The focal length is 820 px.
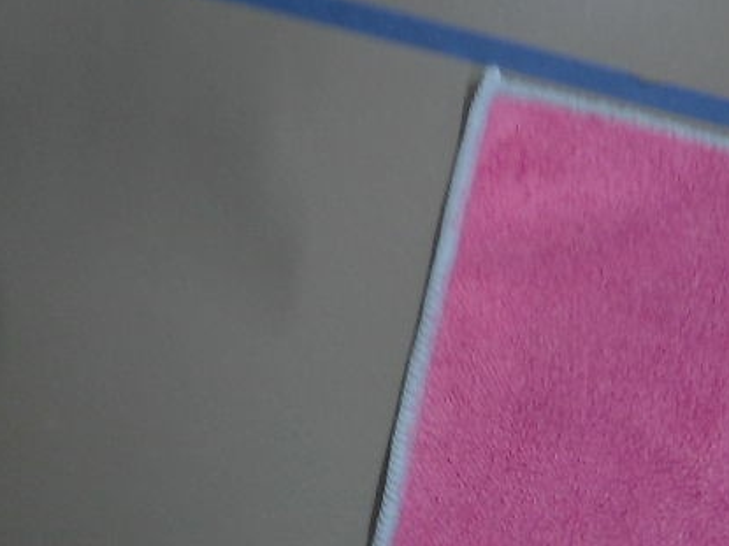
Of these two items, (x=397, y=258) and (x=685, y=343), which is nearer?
(x=397, y=258)

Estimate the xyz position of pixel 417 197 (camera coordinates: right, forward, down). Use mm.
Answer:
(17, 259, -24)

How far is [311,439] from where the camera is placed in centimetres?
25.5

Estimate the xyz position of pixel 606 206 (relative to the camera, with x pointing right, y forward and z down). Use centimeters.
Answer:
(8.0, 26.7, -2.2)

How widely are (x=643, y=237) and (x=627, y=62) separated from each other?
60mm

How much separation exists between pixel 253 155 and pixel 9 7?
0.079 m

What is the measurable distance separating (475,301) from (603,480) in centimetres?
7.6

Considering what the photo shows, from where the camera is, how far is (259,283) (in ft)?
0.818

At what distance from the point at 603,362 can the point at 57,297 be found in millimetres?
173

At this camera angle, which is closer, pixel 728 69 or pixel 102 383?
pixel 102 383

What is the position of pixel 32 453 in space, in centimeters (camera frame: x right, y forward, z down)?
(-9.5, 23.8, 5.2)

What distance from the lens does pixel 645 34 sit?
0.274 meters

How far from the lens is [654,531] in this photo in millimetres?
278

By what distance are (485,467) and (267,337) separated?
83 millimetres

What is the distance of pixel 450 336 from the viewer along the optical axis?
0.260 metres

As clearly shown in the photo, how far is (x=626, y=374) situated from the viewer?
27.4 cm

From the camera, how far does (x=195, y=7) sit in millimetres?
241

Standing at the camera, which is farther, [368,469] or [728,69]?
[728,69]

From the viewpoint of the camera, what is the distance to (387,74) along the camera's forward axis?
0.255 metres

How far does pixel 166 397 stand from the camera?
24.5 cm

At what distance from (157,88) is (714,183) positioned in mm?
188
